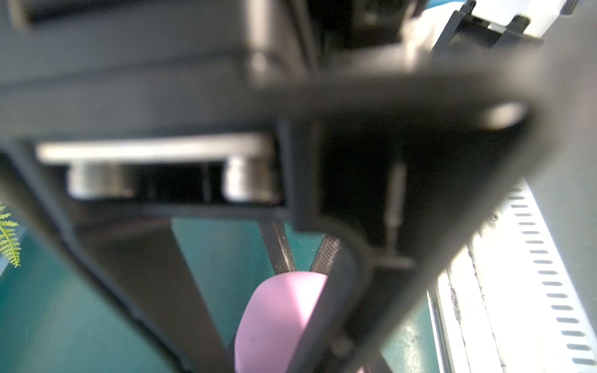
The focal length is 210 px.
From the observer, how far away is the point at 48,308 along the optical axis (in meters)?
0.342

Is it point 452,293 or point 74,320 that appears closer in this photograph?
point 452,293

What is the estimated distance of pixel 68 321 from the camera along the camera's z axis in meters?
0.324

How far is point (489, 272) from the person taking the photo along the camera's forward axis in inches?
9.69

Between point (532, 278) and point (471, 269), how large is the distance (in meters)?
0.059

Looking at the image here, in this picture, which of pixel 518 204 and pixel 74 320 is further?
pixel 74 320

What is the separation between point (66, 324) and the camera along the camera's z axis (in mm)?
323

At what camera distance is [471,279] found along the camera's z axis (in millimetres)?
247

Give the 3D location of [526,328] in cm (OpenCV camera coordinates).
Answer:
(24.5, 11.7, 21.9)

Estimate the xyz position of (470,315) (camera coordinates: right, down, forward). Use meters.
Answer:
(0.197, 0.111, 0.233)

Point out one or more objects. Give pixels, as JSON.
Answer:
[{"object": "case", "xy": [277, 322]}]

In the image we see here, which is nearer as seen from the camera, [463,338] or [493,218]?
[463,338]

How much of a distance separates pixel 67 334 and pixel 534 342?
0.601 meters

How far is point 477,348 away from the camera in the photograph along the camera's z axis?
22.0 centimetres

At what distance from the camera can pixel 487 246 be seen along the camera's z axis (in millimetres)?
258

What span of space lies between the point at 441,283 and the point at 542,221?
0.481ft

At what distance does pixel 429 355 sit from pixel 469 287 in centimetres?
8.8

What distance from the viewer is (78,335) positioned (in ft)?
1.020
